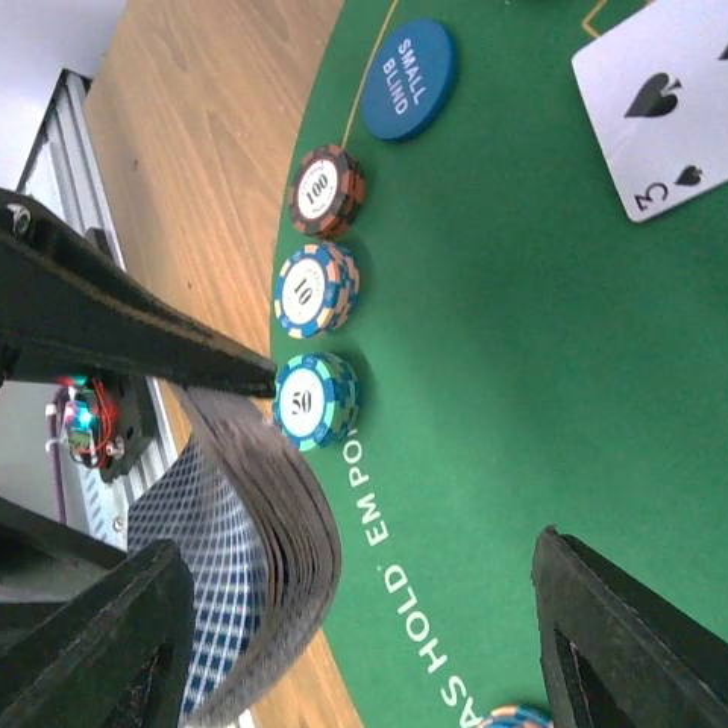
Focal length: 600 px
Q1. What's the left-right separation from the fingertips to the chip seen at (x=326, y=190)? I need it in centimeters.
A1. 1.5 centimeters to the left

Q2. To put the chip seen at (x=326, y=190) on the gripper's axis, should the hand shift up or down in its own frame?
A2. up

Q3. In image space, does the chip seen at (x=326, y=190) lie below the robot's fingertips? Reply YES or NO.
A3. NO

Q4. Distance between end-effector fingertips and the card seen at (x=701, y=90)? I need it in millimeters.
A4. 155 millimeters

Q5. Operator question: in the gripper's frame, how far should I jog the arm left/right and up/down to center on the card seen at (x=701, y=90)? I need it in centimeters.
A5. 9.2 centimeters to the right, then 6.9 centimeters up

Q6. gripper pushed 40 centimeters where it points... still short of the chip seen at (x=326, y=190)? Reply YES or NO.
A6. NO

